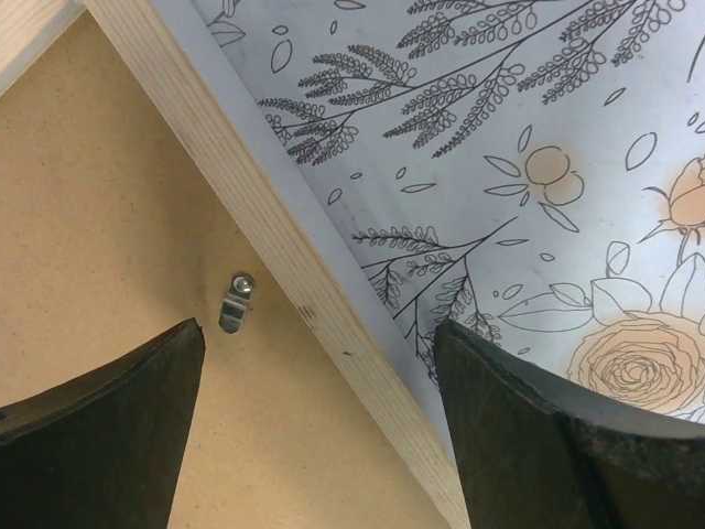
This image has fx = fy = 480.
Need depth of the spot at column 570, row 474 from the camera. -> roughly 0.070 m
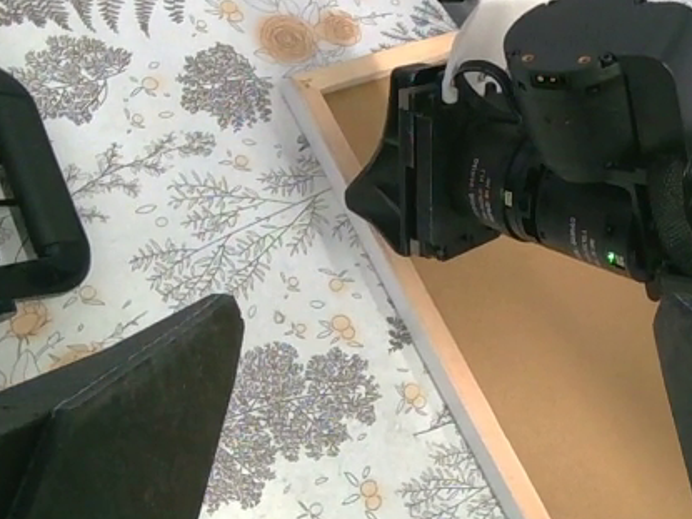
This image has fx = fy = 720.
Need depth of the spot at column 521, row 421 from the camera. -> roughly 0.449 m
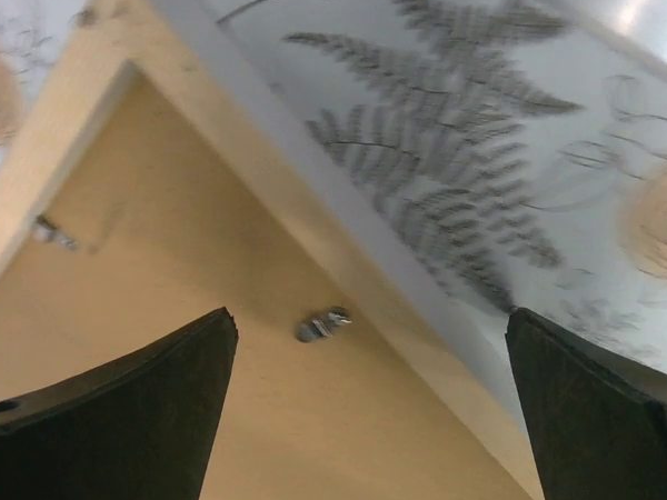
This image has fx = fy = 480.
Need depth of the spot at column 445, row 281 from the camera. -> roughly 0.152 m
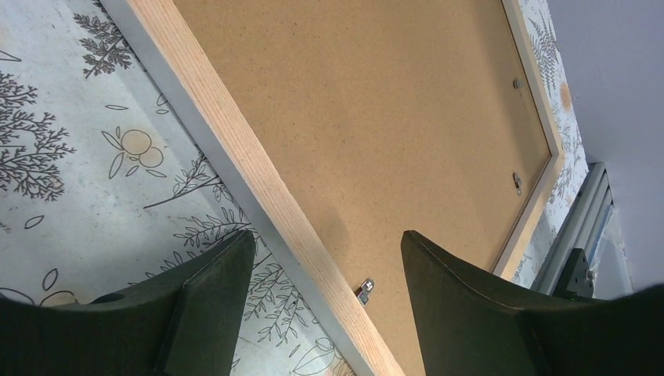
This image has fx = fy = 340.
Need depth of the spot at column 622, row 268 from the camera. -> roughly 0.571 m
